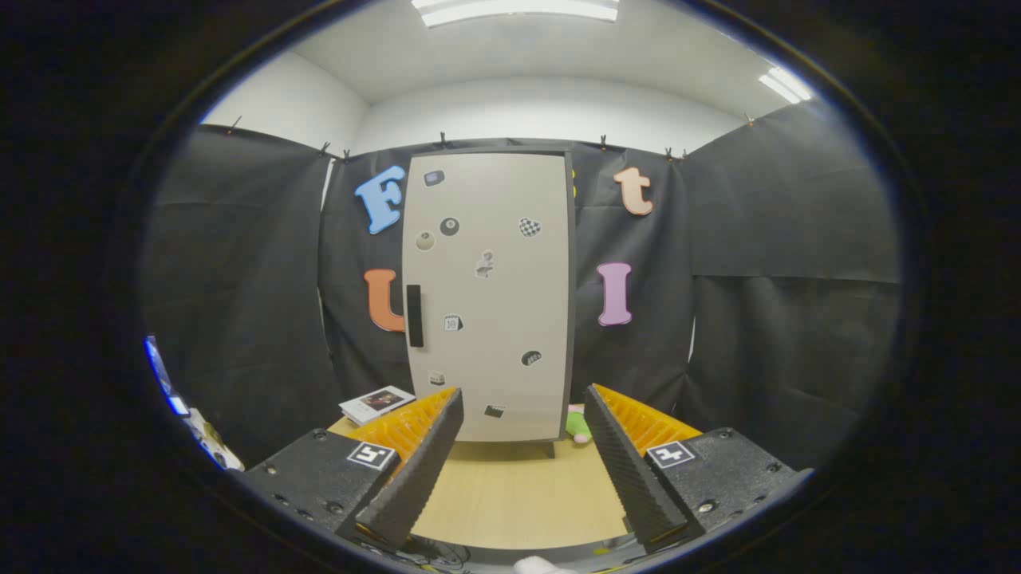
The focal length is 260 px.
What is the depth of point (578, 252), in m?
1.078
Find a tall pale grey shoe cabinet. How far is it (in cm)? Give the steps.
Position in the image: (489, 295)
Edge pixels: (403, 293), (574, 300)
Apparent span = √((574 - 403)² + (300 - 293)²) = 171 px
Physical span ≈ 38.1 cm
Depth = focal length × physical span / apparent span = 260 × 38.1 / 171 = 57.9 cm
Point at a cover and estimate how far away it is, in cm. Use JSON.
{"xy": [376, 403], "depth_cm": 72.3}
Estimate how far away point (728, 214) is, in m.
0.768
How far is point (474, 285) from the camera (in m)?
0.542
